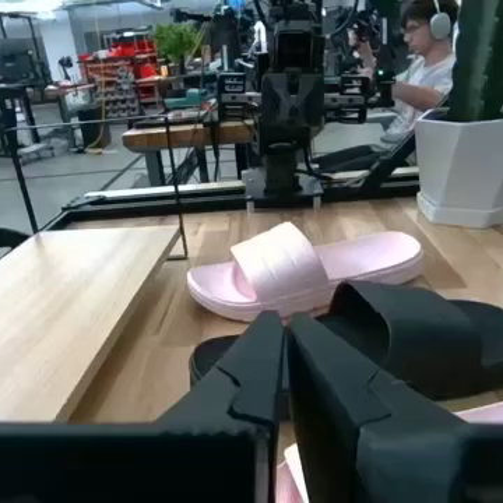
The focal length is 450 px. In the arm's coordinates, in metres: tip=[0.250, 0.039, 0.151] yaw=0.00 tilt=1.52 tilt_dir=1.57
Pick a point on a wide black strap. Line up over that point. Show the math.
Wide black strap: pixel (431, 351)
Spot straight below the gripper: below the picture
Error right in the picture ≈ 0.099 m
Error up in the picture ≈ 0.157 m
Picture right, in the arm's axes = (cos(yaw), sin(yaw)) = (cos(0.00), sin(0.00)) = (1.000, 0.000)
Picture up, in the arm's axes = (-sin(yaw), cos(yaw)) = (0.000, 1.000)
Move = error right × picture right + error up × picture up = 0.099 × (1.000, 0.000) + 0.157 × (0.000, 1.000) = (0.099, 0.157) m
New position = tip + move = (0.250, 0.039) + (0.099, 0.157) = (0.349, 0.196) m
Length of the move = √(0.099² + 0.157²) = 0.186 m
Already lined up (within 0.02 m)? 0.186 ≥ 0.02, so no
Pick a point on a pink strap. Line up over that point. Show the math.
Pink strap: pixel (281, 271)
Spot straight below the gripper: below the picture
Error right in the picture ≈ 0.009 m
Error up in the picture ≈ 0.295 m
Picture right, in the arm's axes = (cos(yaw), sin(yaw)) = (cos(0.00), sin(0.00)) = (1.000, 0.000)
Picture up, in the arm's axes = (-sin(yaw), cos(yaw)) = (0.000, 1.000)
Move = error right × picture right + error up × picture up = 0.009 × (1.000, 0.000) + 0.295 × (0.000, 1.000) = (0.009, 0.295) m
New position = tip + move = (0.250, 0.039) + (0.009, 0.295) = (0.259, 0.334) m
Length of the move = √(0.009² + 0.295²) = 0.295 m
Already lined up (within 0.02 m)? 0.295 ≥ 0.02, so no
